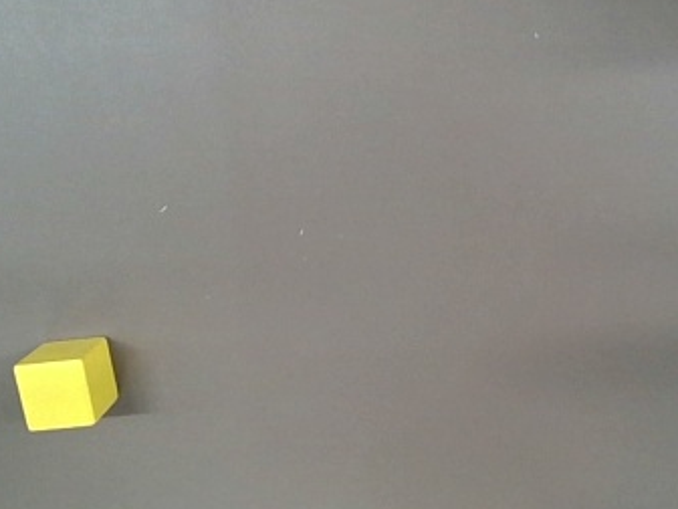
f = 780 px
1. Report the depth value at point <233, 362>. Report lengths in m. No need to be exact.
0.59 metres.
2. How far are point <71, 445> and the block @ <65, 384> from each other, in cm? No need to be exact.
9 centimetres.
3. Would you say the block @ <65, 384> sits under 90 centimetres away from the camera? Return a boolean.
True
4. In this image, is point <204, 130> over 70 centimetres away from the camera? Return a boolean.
False
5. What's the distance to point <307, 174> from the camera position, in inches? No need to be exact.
22 inches.
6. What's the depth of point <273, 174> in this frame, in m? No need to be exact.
0.55 metres.
